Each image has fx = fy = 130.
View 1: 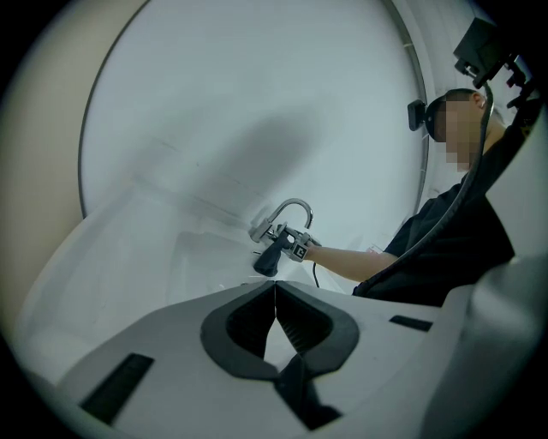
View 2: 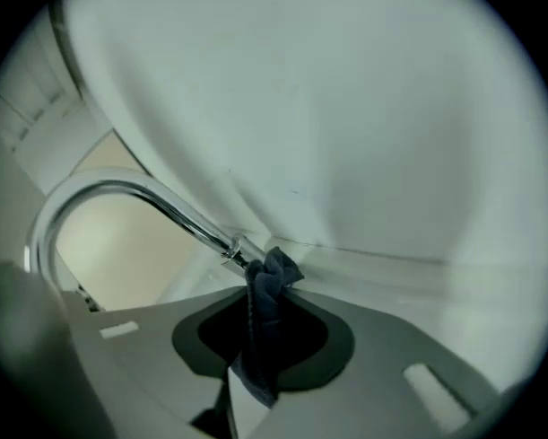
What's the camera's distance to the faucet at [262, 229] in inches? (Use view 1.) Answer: 22.2 inches
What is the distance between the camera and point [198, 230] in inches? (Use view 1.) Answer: 16.8 inches
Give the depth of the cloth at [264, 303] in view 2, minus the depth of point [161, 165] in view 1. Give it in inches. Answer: -9.4 inches
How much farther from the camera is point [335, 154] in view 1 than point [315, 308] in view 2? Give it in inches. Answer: 18.9 inches
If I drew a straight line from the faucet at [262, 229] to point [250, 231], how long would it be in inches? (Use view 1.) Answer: 2.5 inches
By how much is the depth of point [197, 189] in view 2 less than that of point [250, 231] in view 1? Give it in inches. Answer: 11.1 inches
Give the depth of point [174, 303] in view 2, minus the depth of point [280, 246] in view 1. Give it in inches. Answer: -19.4 inches
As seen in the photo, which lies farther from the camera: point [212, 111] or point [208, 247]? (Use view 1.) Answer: point [208, 247]
